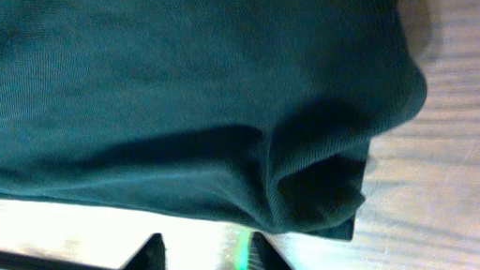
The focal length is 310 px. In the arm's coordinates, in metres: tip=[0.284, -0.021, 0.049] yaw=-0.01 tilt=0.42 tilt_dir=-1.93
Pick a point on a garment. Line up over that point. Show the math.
Garment: pixel (187, 97)
Where the gripper would land: (227, 127)
Gap right in the image ≈ -0.018 m
Gap up in the image ≈ 0.012 m
Image right, in the arm's axes = (cos(yaw), sin(yaw)) = (cos(-0.01), sin(-0.01)) = (1.000, -0.010)
Image up, in the arm's axes = (-sin(yaw), cos(yaw)) = (0.010, 1.000)
Move = gap right × image right + gap up × image up = -0.018 × (1.000, -0.010) + 0.012 × (0.010, 1.000) = (-0.018, 0.012) m
Target = tip + move = (0.284, -0.021) + (-0.018, 0.012) = (0.266, -0.009) m
Distance to move = √((-0.018)² + 0.012²) = 0.022 m
Already lined up (within 0.02 m)? 0.022 ≥ 0.02, so no
